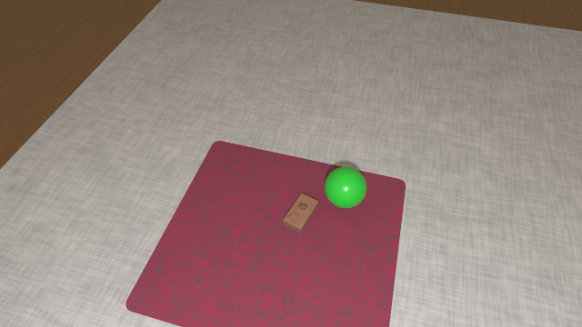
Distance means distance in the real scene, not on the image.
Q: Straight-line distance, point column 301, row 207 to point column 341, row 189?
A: 79 millimetres.
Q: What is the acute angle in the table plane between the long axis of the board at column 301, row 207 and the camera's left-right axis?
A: 60 degrees.
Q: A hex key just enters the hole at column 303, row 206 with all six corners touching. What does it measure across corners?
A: 14 millimetres.
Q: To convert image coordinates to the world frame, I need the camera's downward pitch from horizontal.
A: 51 degrees.
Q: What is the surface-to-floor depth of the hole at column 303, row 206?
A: 7 millimetres.
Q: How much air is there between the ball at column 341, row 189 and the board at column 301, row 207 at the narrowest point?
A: 15 millimetres.
